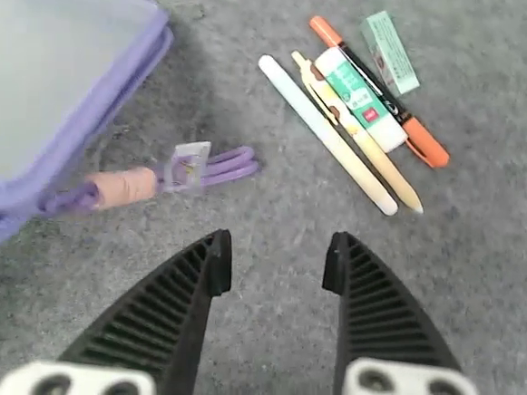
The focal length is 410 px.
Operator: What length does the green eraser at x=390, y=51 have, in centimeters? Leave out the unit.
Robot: 6.0
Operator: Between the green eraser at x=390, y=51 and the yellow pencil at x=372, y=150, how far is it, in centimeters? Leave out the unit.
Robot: 7.1
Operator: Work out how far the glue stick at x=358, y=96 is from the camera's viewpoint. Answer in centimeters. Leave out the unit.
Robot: 28.2
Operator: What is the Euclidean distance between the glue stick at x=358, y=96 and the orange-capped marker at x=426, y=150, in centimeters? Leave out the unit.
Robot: 6.1
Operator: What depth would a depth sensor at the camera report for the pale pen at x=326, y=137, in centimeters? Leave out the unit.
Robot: 28.7
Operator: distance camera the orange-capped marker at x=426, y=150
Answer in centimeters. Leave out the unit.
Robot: 28.6
